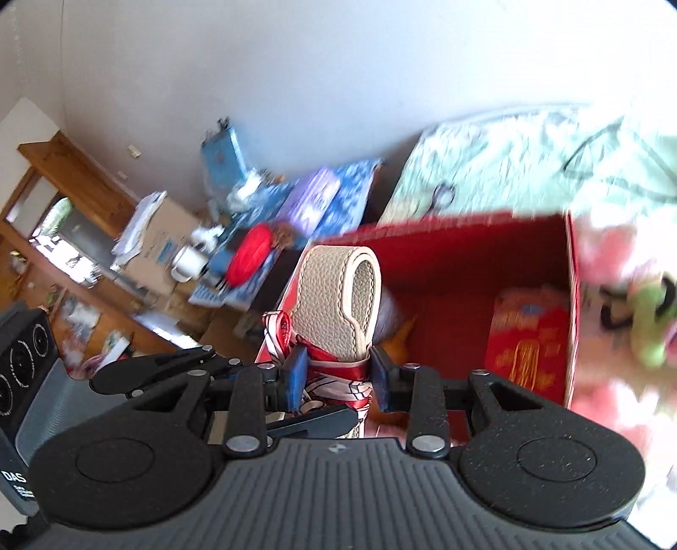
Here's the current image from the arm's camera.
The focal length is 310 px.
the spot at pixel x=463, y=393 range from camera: 85mm
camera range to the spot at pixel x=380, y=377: 109mm
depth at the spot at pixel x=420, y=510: 38mm
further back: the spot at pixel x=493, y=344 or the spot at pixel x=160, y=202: the spot at pixel x=160, y=202
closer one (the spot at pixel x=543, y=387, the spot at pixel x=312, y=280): the spot at pixel x=312, y=280
